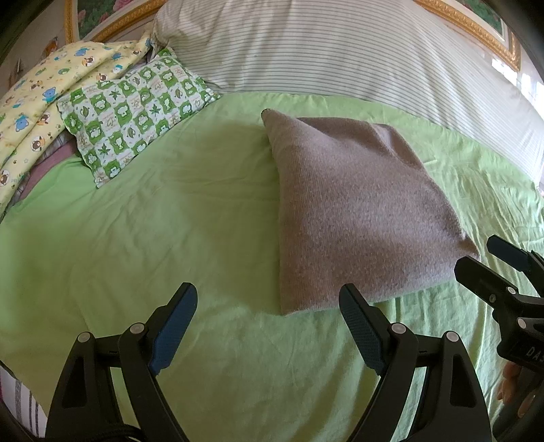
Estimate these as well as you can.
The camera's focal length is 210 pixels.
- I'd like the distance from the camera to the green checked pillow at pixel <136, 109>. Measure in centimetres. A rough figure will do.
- 32 centimetres.
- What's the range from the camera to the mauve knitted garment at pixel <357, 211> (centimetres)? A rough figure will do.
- 18 centimetres.
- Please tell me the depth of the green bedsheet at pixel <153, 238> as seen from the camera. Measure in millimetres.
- 230 millimetres.
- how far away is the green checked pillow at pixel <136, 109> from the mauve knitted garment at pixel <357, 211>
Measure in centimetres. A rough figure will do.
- 45 centimetres.
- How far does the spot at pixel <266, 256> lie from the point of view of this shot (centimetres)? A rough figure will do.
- 21 centimetres.
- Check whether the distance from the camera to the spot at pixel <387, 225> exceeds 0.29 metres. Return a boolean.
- False
